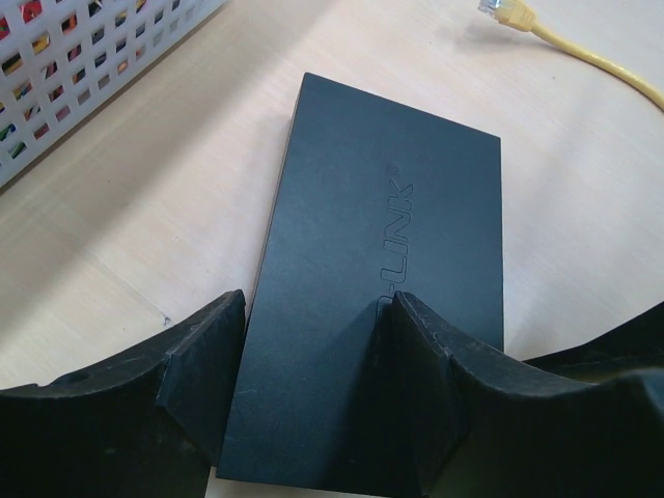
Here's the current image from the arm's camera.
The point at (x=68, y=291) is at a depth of 5.9 in.
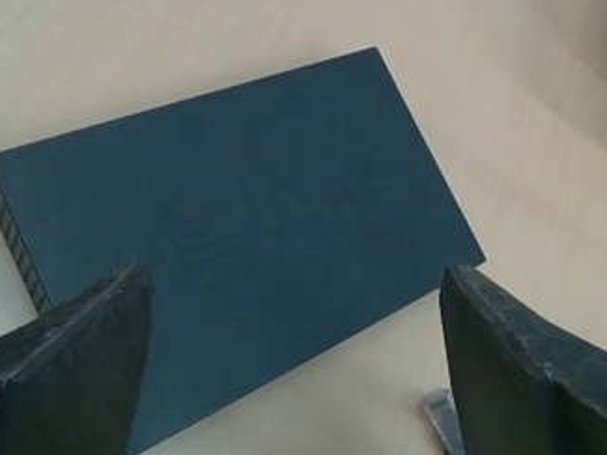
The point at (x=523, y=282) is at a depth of 12.8 in.
